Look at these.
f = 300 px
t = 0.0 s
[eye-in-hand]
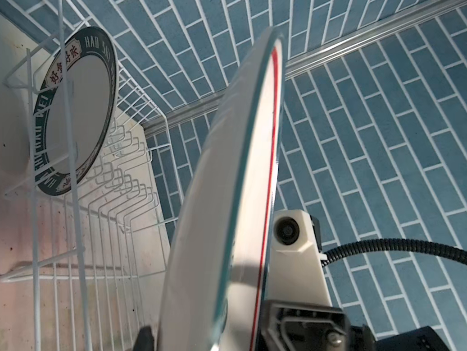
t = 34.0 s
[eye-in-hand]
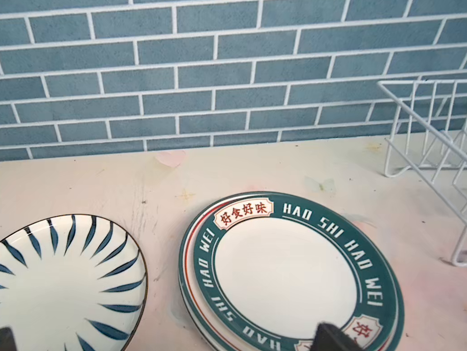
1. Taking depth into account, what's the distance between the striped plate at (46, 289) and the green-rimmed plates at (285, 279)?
25.4cm
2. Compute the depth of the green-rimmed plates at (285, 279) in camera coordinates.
33.4cm
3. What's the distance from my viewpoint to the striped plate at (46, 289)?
29.8cm
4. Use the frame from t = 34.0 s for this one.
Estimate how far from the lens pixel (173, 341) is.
28.5cm
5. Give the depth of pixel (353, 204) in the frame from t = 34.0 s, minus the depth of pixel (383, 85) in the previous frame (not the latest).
-36.4cm
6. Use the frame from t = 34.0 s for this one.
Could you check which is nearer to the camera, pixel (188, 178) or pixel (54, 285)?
pixel (54, 285)
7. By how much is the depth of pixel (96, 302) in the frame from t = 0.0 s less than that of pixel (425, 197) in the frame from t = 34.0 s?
10.2cm
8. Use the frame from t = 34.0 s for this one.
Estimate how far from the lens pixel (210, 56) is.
47.7cm
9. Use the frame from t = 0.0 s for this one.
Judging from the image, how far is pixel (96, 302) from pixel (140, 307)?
14.0cm
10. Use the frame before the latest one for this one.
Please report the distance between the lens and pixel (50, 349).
29.6cm
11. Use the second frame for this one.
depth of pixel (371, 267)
33.6cm
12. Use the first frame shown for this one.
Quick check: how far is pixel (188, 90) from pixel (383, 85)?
46.9cm
